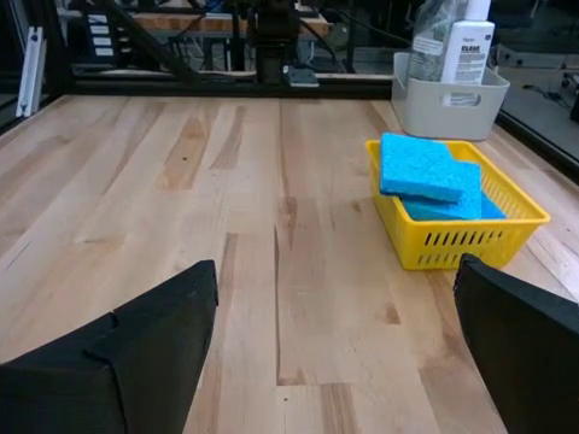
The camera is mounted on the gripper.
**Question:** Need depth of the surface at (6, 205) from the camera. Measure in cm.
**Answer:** 39.0

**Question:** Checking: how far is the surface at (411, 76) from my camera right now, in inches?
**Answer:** 22.5

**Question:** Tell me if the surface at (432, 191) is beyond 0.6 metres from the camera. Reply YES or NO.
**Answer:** NO

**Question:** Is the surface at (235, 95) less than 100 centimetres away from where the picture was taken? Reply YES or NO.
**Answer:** YES

